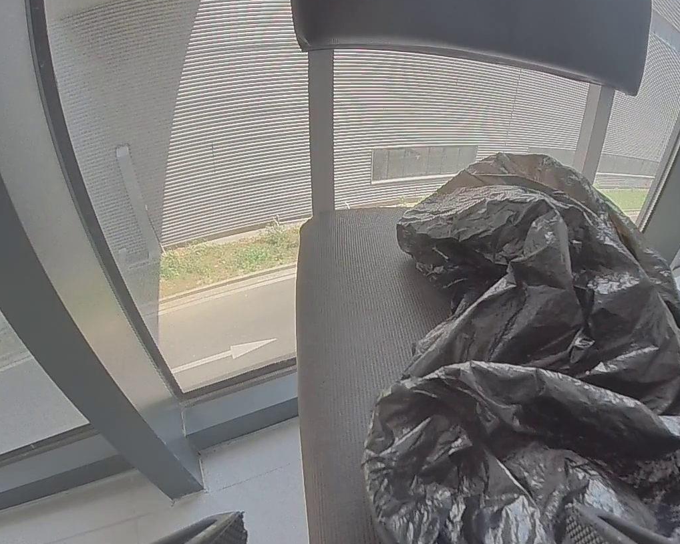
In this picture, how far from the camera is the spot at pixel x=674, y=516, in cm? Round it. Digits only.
7
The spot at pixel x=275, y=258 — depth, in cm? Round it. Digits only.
55
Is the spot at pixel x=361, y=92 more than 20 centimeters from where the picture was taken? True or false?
true
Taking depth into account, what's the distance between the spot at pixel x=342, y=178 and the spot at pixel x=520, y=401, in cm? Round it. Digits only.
32
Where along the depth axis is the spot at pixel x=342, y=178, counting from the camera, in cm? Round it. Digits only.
39
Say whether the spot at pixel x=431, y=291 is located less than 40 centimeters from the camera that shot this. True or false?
true
